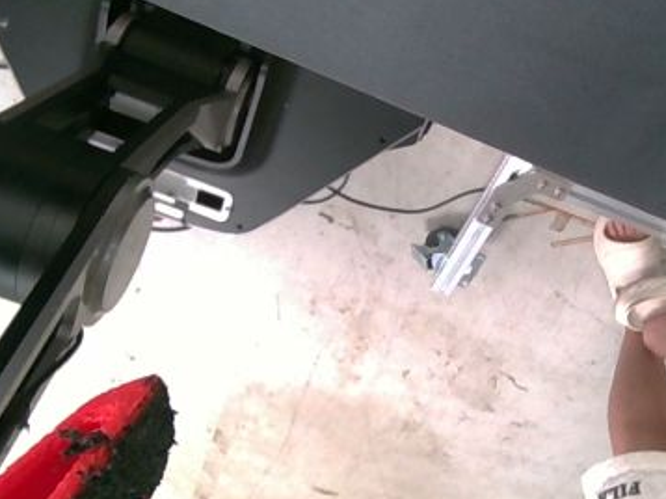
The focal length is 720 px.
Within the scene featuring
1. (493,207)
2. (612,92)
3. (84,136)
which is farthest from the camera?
(493,207)

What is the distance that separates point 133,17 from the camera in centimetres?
86.9

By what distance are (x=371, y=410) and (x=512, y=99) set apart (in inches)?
65.29

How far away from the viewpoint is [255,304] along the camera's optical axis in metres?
1.665

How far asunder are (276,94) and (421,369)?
983mm

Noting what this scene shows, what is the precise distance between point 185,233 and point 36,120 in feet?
2.882

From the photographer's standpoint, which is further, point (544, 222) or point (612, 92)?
point (544, 222)

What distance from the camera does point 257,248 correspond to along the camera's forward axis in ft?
5.120

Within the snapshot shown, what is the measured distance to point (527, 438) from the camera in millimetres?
1827

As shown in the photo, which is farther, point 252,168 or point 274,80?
point 252,168

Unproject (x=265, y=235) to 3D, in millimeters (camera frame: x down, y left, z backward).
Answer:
(-31, 138, -1539)

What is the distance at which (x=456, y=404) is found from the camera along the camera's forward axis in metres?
1.786

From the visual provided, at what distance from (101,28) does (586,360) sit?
1.256m

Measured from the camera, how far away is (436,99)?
0.830ft

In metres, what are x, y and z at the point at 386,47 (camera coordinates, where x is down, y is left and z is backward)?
(-0.070, -0.018, -0.245)

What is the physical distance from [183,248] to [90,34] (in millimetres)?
692

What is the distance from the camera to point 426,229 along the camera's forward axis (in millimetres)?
1468

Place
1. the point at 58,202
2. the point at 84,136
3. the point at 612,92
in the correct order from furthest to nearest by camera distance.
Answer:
the point at 84,136
the point at 58,202
the point at 612,92

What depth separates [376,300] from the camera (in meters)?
1.606

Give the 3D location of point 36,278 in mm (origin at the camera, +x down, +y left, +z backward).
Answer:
(20, 210, -549)

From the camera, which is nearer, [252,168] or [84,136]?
[84,136]

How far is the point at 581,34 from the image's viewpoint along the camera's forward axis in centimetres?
22.6

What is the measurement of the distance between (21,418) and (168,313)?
122.3 centimetres
